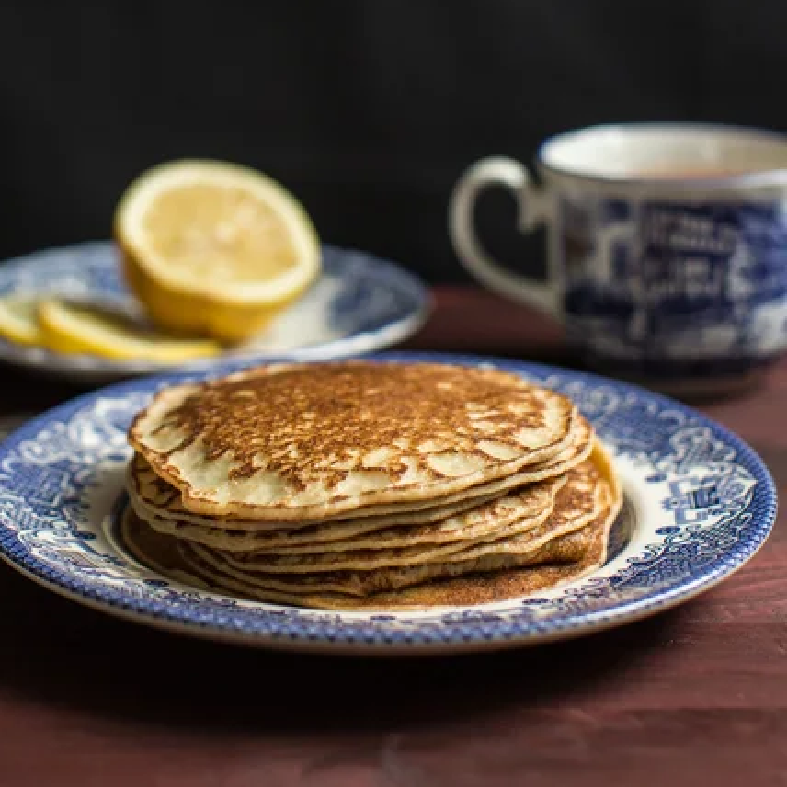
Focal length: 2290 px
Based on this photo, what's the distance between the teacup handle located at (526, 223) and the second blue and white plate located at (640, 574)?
roughly 10.6 inches
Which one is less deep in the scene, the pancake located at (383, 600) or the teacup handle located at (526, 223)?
The pancake is nearer.
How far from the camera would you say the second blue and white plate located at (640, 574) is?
Its depth is about 22.7 inches.
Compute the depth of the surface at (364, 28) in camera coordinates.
Its depth is about 41.9 inches.
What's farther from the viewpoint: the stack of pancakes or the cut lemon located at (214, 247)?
That would be the cut lemon.
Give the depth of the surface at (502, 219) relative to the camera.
About 43.7 inches from the camera.
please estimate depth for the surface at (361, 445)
Roughly 23.6 inches from the viewpoint.
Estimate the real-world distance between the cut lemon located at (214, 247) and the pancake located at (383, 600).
Approximately 12.9 inches.
